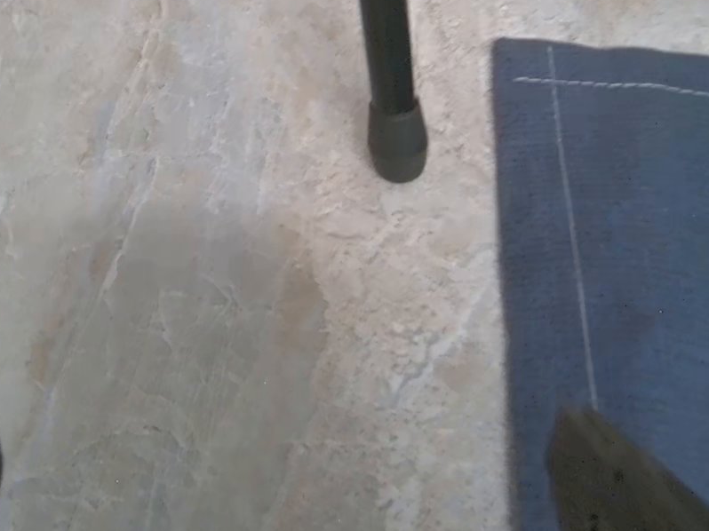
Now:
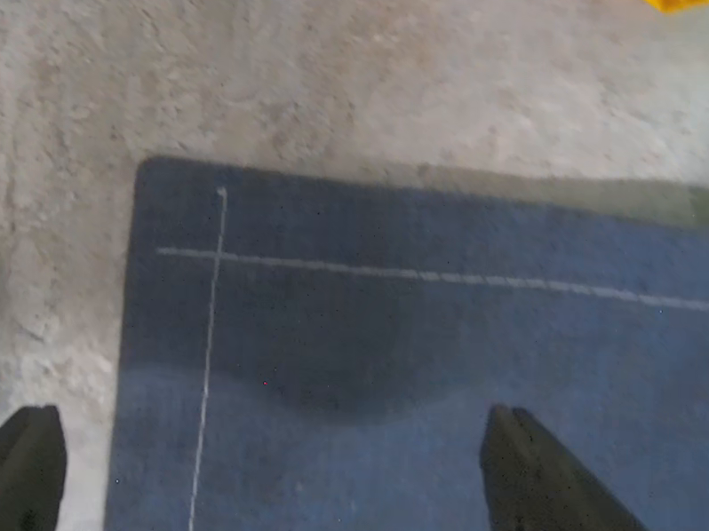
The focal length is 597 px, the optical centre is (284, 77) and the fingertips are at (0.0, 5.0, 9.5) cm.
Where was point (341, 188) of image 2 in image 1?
[619, 49]
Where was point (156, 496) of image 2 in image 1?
[541, 208]
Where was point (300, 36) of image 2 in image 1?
out of view
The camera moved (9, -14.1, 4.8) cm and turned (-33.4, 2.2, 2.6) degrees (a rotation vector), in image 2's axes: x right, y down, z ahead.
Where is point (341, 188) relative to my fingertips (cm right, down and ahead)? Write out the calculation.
Match in image 1: (619, 49)
Lens distortion: small
Corrected for the turn = (619, 49) rotated by (33.4, -2.2, -2.6) degrees = (654, -373)
Disparity in y = -373 - 188 = -561 px
Pixels from centre = -373 - 77 = -450 px
Depth = (focal length · move down - pixels from centre · move ahead) / disparity = (597 · (-14.1) - (-450) · 4.8) / (-561) = (-8417.7 - (-2160)) / (-561) = -6257.7 / (-561) = 11.2 cm
Right of the camera ≈ 1.1 cm
Down from the camera ≈ 1.9 cm
Offset = (right, down, depth) - fingertips = (1.1, 1.9, 11.2) - (0.0, 5.0, 9.5) = (1.1, -3.1, 1.7) cm
Would closing now pinch that exact spot? no
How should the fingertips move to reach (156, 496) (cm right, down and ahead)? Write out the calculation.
Match in image 1: (541, 208)
Lens distortion: small
Corrected for the turn = (541, 208) rotated by (33.4, -2.2, -2.6) degrees = (524, -164)
Disparity in y = -164 - 496 = -660 px
Pixels from centre = -164 - 77 = -241 px
Depth = (focal length · move down - pixels from centre · move ahead) / disparity = (597 · (-14.1) - (-241) · 4.8) / (-660) = (-8417.7 - (-1156.8)) / (-660) = -7260.9 / (-660) = 11.0 cm
Right of the camera ≈ -2.3 cm
Down from the camera ≈ 7.2 cm
Offset = (right, down, depth) - fingertips = (-2.3, 7.2, 11.0) - (0.0, 5.0, 9.5) = (-2.3, 2.2, 1.5) cm
Would closing now pinch that exact spot? no
